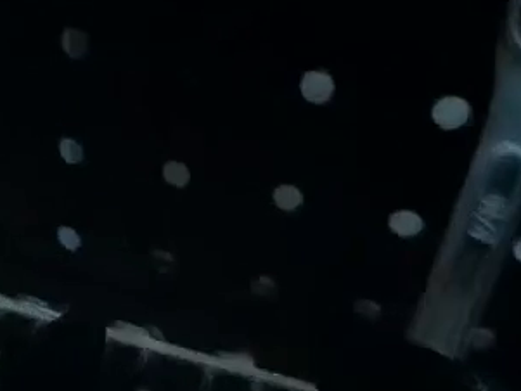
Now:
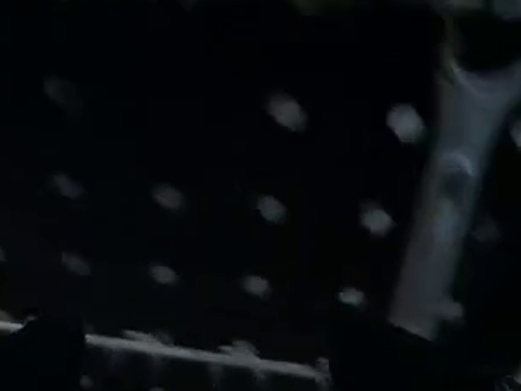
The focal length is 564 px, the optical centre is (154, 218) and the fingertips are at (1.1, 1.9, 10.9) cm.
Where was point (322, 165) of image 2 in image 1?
[351, 153]
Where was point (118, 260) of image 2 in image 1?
[116, 239]
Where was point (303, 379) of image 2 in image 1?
out of view
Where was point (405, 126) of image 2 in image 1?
[450, 113]
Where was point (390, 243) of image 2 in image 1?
[420, 248]
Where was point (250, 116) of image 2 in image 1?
[275, 91]
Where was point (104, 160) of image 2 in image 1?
[113, 126]
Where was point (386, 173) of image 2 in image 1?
[422, 170]
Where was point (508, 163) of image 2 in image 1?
out of view
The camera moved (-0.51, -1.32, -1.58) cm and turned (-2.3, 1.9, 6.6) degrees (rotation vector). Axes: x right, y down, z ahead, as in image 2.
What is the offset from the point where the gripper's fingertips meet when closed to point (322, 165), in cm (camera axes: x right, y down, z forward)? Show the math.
Match in image 1: (351, 153)
Lens distortion: small
With the camera's turn undone = (351, 153) rotated by (2.3, -1.9, -6.6) degrees = (321, 110)
Disparity in y = 110 - 165 = -55 px
Pixels from centre = 110 - 218 = -108 px
Depth = (focal length * move down - pixels from centre * move ahead) / disparity = (564 * (-1.32) - (-108) * (-1.58)) / (-55) = (-744.48 - 170.64) / (-55) = -915.12 / (-55) = 16.6 cm
Right of the camera = (x - centre x) * depth / focal length = (322 - 154) * 16.6 / 564 = 4.9 cm
Down from the camera = (y - centre y) * depth / focal length = (165 - 218) * 16.6 / 564 = -1.6 cm
Offset = (right, down, depth) - fingertips = (4.9, -1.6, 16.6) - (1.1, 1.9, 10.9) = (3.8, -3.5, 5.7) cm
Between the fingers? no
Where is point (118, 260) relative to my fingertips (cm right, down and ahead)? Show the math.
Match in image 1: (116, 239)
Lens distortion: small
With the camera's turn undone = (116, 239) rotated by (2.3, -1.9, -6.6) degrees = (99, 222)
Disparity in y = 222 - 260 = -38 px
Pixels from centre = 222 - 218 = 4 px
Depth = (focal length * move down - pixels from centre * move ahead) / disparity = (564 * (-1.32) - 4 * (-1.58)) / (-38) = (-744.48 - (-6.32)) / (-38) = -738.16 / (-38) = 19.4 cm
Right of the camera = (x - centre x) * depth / focal length = (118 - 154) * 19.4 / 564 = -1.2 cm
Down from the camera = (y - centre y) * depth / focal length = (260 - 218) * 19.4 / 564 = 1.4 cm
Offset = (right, down, depth) - fingertips = (-1.2, 1.4, 19.4) - (1.1, 1.9, 10.9) = (-2.3, -0.5, 8.5) cm
Between the fingers? no
